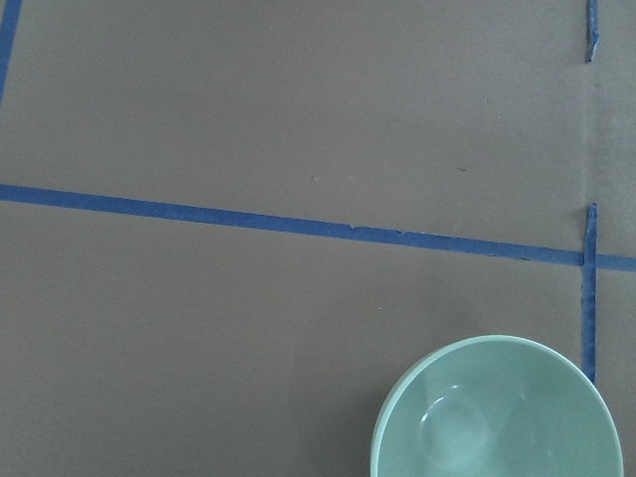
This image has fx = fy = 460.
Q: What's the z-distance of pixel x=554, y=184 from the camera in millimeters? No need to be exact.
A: 326 mm
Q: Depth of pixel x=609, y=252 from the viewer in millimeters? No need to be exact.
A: 323 mm
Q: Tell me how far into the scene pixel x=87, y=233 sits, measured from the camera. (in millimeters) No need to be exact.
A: 287 mm
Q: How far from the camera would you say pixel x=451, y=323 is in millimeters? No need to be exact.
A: 304 mm
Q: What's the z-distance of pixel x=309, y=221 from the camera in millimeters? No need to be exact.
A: 303 mm
